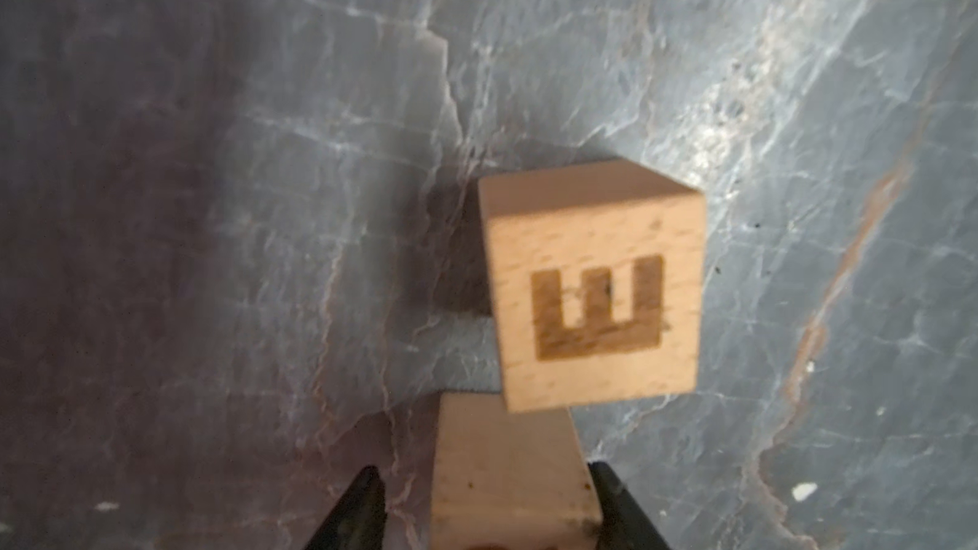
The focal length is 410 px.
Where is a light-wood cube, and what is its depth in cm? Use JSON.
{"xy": [516, 507], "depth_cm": 7.2}
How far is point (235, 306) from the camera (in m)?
0.089
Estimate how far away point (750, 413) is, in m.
0.104
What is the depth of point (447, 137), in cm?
8.0
